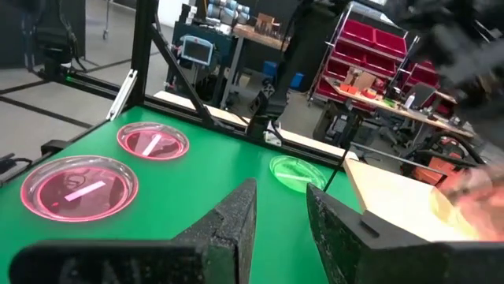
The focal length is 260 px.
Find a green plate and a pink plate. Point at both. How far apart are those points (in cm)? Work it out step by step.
Green plate: at (294, 173), depth: about 66.1 cm
Pink plate: at (151, 140), depth: about 58.8 cm
Offset across the image: about 35.2 cm
Depth offset = 66.1 - 58.8 = 7.3 cm
Distance = sqrt(offset across the image^2 + depth offset^2) = sqrt(35.2^2 + 7.3^2) = 35.9 cm
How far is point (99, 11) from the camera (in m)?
4.251
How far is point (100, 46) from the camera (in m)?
3.848
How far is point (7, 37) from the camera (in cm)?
231.8
